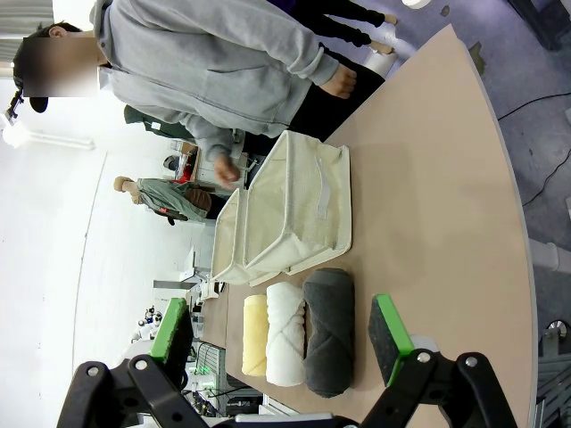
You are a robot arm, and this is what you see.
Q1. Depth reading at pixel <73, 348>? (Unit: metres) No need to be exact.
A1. Approximately 3.9 meters.

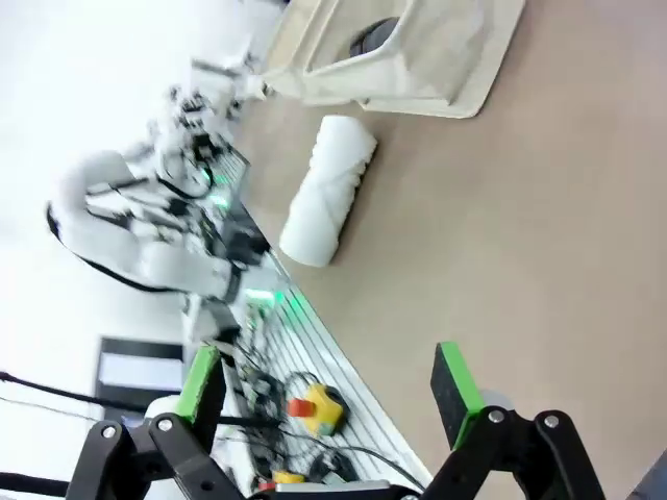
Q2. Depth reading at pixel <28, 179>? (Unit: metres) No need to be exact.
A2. Approximately 3.6 meters.

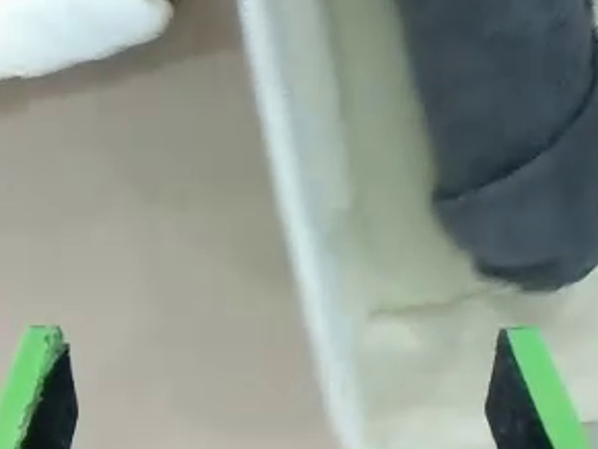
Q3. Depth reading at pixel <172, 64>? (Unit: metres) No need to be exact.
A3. Approximately 0.3 meters.

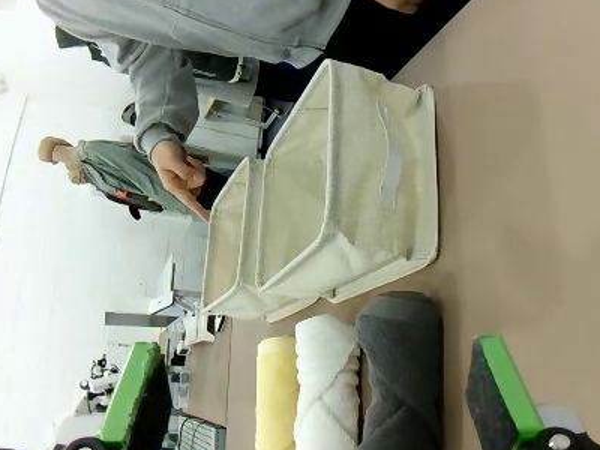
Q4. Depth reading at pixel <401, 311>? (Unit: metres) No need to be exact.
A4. Approximately 0.5 meters.

